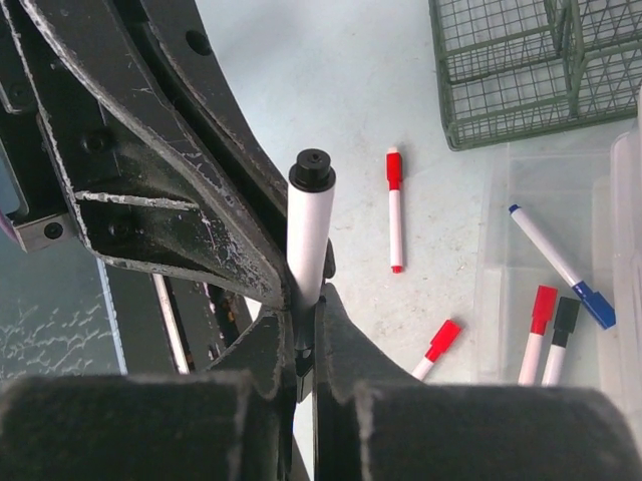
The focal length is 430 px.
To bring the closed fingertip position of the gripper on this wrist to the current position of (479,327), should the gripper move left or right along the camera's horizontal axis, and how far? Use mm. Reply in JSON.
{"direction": "right", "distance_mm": 126}

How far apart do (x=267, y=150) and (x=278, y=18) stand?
16.5cm

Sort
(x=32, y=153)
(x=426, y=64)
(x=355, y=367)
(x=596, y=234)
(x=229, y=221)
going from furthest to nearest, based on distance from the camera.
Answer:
1. (x=426, y=64)
2. (x=596, y=234)
3. (x=32, y=153)
4. (x=229, y=221)
5. (x=355, y=367)

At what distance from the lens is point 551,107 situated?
0.350 m

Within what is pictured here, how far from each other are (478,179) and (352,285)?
13.7 cm

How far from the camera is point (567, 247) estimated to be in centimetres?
32.1

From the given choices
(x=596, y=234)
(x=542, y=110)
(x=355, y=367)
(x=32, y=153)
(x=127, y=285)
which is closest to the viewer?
(x=355, y=367)

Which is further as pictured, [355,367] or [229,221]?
[229,221]

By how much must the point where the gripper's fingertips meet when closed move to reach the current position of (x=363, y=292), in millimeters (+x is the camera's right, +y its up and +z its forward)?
(41, -27, 223)

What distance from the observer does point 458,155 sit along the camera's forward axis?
371 mm

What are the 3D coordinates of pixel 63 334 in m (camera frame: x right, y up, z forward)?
(-0.299, -0.109, 0.491)

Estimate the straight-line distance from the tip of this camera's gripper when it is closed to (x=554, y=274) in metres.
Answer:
0.246

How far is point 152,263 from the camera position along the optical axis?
136 millimetres

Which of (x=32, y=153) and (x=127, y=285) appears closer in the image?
(x=32, y=153)

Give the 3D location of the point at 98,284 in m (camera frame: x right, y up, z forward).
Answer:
(-0.256, -0.050, 0.490)

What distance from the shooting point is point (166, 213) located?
13.3 centimetres

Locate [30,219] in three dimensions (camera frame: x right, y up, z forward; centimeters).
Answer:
(-9.7, 0.7, 14.1)

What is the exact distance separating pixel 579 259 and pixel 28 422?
35.4cm

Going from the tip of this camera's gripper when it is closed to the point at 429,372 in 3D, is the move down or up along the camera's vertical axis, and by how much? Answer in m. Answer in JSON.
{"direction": "down", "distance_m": 0.085}

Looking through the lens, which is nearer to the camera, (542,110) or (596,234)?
(596,234)

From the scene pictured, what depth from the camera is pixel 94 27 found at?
11.3 centimetres

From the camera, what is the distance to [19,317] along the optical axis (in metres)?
0.529

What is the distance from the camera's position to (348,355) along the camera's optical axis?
8.5 centimetres

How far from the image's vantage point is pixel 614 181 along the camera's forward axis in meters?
0.258

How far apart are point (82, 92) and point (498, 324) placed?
0.305 m

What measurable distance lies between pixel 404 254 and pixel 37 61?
0.298 meters

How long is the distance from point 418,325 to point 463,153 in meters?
0.149
